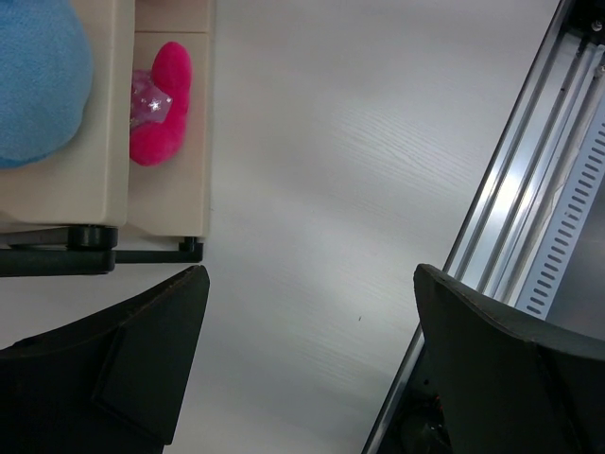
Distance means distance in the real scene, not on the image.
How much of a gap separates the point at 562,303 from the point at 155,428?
0.480 metres

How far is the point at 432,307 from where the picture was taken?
0.412 feet

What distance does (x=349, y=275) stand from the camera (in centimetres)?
42.7

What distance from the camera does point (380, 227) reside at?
0.431 m

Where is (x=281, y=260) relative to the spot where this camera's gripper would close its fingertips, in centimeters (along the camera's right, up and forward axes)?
(-3.1, -1.9, 27.6)

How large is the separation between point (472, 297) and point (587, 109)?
1.589 ft

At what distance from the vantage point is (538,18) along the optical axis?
45.5 cm

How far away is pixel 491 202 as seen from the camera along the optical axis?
438 mm

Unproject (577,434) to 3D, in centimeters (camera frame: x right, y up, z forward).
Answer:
(4.5, -3.5, 6.1)

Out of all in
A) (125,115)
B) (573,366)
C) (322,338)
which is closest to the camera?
(573,366)

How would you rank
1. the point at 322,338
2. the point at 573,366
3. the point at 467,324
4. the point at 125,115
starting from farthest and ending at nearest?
1. the point at 322,338
2. the point at 125,115
3. the point at 467,324
4. the point at 573,366

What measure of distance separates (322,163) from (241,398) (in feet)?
0.933

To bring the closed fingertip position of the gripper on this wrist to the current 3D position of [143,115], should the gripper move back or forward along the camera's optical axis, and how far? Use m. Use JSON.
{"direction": "forward", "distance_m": 0.190}

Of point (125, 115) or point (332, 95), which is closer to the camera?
point (125, 115)

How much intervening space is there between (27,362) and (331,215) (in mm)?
382

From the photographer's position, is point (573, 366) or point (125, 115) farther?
point (125, 115)

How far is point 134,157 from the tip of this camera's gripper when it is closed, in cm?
25.3

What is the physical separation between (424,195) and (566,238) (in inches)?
7.05

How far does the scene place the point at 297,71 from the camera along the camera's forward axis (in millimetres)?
439

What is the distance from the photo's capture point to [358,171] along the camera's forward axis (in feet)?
1.425

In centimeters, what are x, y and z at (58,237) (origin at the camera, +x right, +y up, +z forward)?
(-12.2, -0.5, 17.9)

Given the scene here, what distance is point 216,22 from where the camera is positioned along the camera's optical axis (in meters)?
0.435

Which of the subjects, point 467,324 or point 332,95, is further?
point 332,95

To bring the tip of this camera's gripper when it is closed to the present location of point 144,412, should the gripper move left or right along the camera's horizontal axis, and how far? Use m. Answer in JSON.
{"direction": "left", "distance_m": 0.043}

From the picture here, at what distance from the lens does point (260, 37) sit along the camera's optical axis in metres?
0.440

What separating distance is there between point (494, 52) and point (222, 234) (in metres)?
0.398

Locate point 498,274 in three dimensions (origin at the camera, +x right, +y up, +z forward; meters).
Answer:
(0.225, -0.056, 0.432)
